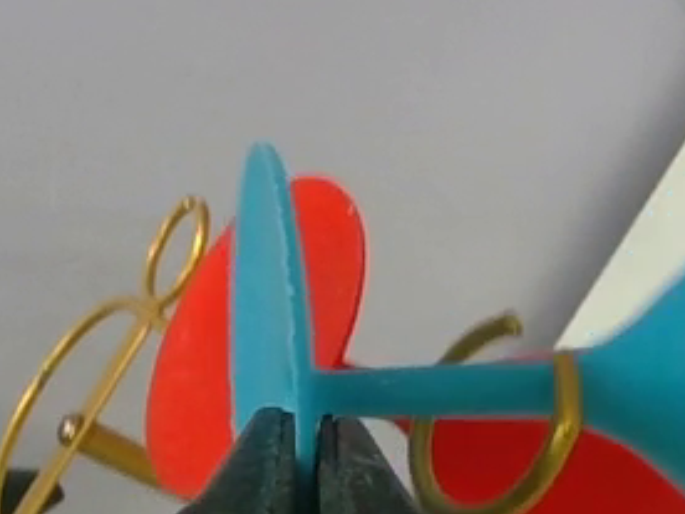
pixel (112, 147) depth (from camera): 54.9 centimeters
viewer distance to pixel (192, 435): 18.9 centimeters
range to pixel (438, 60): 61.2 centimeters
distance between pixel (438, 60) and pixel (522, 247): 13.2 centimeters
